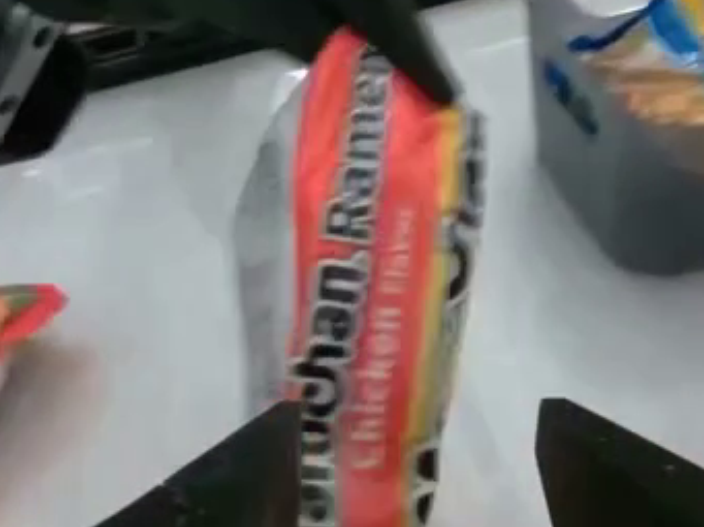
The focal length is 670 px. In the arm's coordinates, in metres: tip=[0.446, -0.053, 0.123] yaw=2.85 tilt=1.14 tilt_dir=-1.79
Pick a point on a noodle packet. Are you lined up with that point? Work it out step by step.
Noodle packet: at (362, 350)
Going straight down, the gripper lands at: (425, 461)
Offset right in the image ≈ -0.008 m
Offset up in the image ≈ 0.014 m
Image right, in the arm's axes = (cos(yaw), sin(yaw)) = (cos(2.85), sin(2.85)) = (-0.958, 0.287)
Image up, in the arm's axes = (-sin(yaw), cos(yaw)) = (-0.287, -0.958)
Move = offset right × image right + offset up × image up = -0.008 × (-0.958, 0.287) + 0.014 × (-0.287, -0.958) = (0.004, -0.016) m
Goal = tip + move = (0.446, -0.053) + (0.004, -0.016) = (0.450, -0.069) m
Length of the move = √(0.004² + (-0.016)²) = 0.016 m
Lined up (within 0.02 m)? 0.016 < 0.02, so yes
